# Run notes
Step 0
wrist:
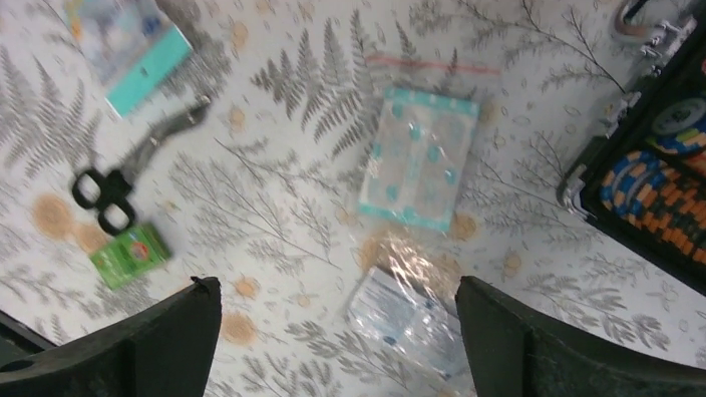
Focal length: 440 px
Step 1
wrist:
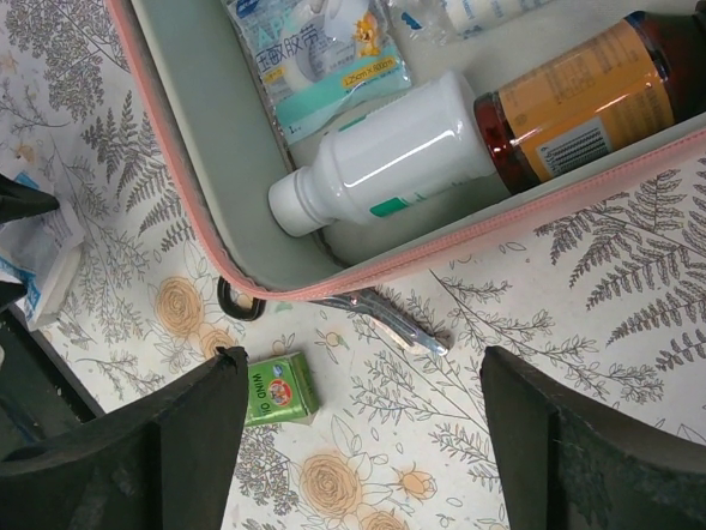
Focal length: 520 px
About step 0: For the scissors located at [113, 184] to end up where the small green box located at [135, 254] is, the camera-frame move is 0.02 m to the right, 0.06 m down and 0.01 m back.
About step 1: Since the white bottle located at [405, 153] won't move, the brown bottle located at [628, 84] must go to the left in the image to meet it.
